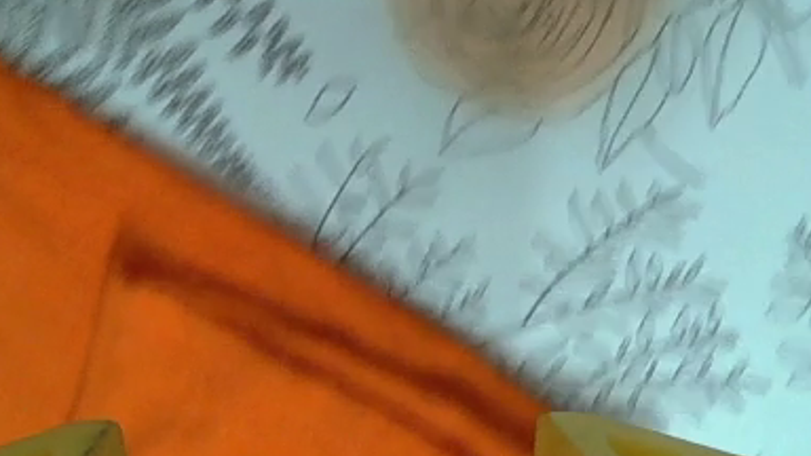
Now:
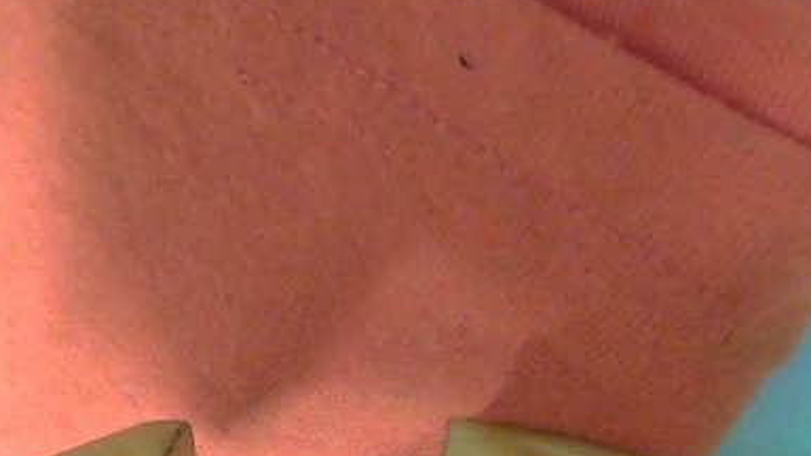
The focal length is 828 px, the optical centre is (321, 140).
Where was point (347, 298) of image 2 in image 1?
out of view
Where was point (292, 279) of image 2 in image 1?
out of view
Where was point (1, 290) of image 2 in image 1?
out of view
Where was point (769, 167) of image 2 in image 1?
out of view
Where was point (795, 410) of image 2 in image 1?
out of view
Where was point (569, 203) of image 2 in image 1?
out of view
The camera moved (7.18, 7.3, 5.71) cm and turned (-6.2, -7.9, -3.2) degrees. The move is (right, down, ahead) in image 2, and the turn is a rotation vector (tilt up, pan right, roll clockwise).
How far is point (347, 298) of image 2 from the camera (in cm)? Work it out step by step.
Match in image 1: out of view, so can't triangulate
Estimated depth ≈ 8.8 cm
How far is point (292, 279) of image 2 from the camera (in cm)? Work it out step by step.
Match in image 1: out of view, so can't triangulate
Estimated depth ≈ 9.0 cm
